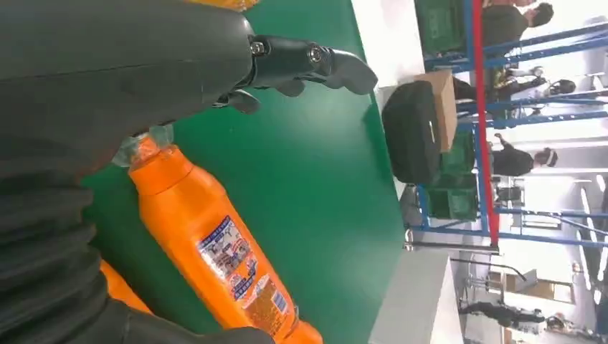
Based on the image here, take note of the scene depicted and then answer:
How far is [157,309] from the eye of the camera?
0.30m

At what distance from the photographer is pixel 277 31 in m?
0.47

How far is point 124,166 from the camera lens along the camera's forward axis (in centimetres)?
27.2

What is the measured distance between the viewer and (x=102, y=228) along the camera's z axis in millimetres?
263

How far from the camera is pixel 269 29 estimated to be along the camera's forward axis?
1.497ft

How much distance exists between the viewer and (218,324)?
1.158 ft

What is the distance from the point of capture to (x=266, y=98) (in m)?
0.45

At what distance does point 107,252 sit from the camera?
26.7 centimetres
